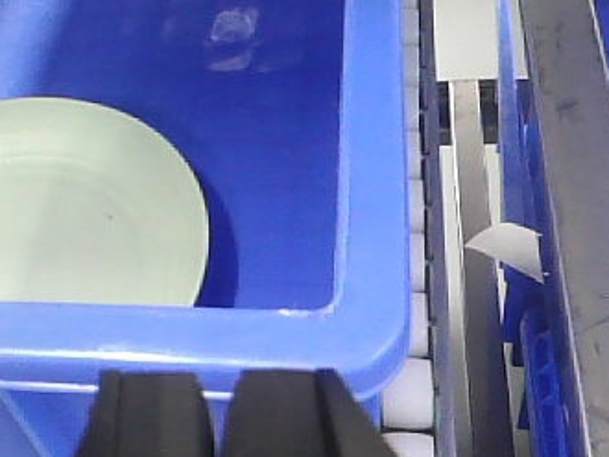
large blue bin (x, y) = 185,347
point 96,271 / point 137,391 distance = 13.3 inches
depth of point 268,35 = 22.2 inches
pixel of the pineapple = Not in this picture
